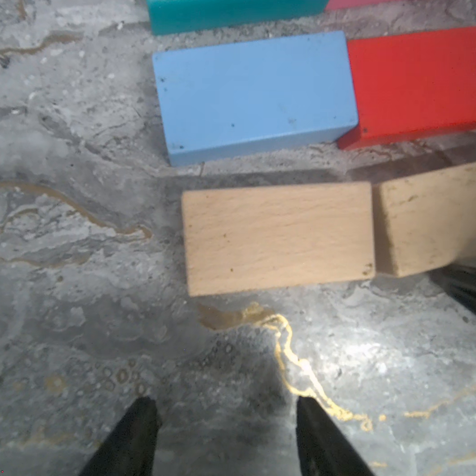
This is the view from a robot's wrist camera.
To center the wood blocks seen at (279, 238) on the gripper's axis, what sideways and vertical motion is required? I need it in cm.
1.6 cm to the right, 4.9 cm up

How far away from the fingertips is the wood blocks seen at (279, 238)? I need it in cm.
5.5 cm

